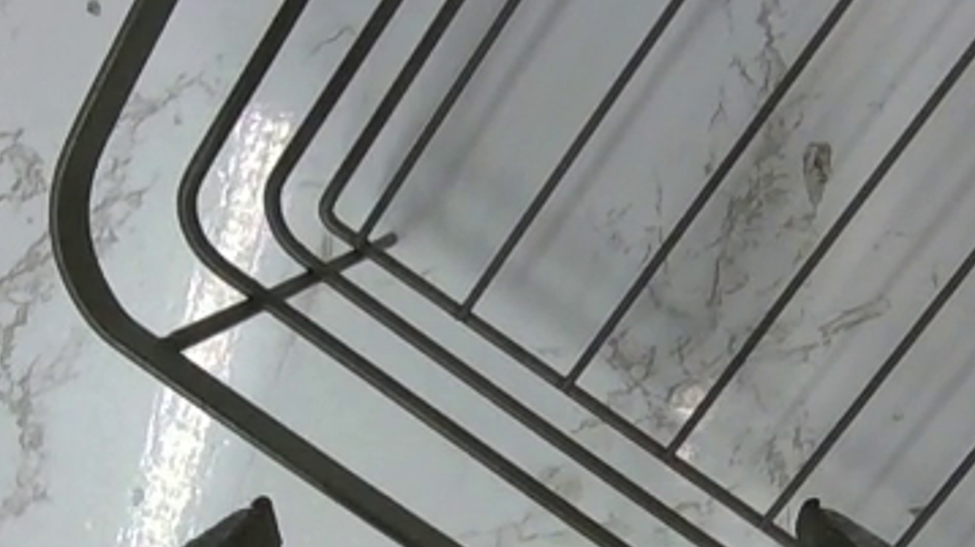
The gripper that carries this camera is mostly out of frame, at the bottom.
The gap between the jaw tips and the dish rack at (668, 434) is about 13.9 centimeters.
